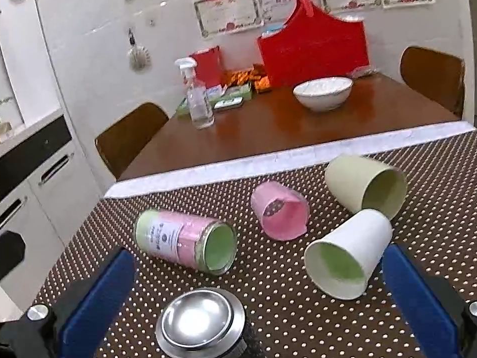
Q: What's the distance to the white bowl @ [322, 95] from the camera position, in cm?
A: 77.8 centimetres from the camera.
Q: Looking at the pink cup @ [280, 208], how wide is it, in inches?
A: Maybe 2.5 inches.
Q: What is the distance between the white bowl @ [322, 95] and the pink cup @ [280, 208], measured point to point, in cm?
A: About 46.0 centimetres apart.
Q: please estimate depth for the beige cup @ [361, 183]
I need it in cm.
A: Looks like 35.6 centimetres.
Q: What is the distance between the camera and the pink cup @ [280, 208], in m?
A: It's roughly 0.403 metres from the lens.
